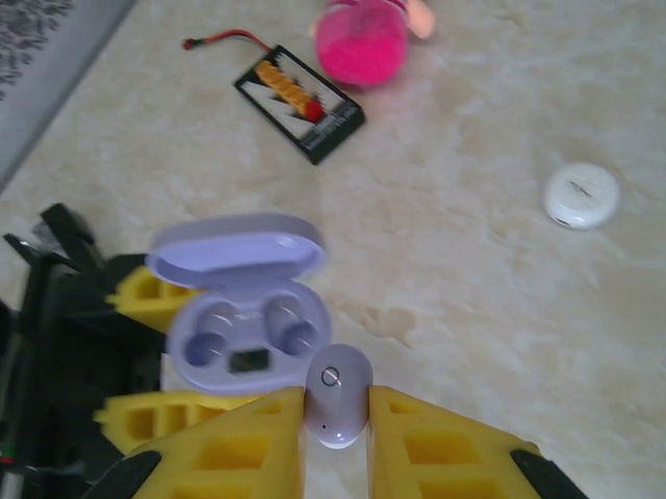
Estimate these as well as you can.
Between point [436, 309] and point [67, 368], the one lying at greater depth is point [436, 309].
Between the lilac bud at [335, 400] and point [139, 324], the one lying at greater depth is point [139, 324].
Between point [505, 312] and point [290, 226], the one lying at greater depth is point [505, 312].
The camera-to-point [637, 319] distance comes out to twenty-seven centimetres.
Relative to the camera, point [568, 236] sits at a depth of thirty centimetres.
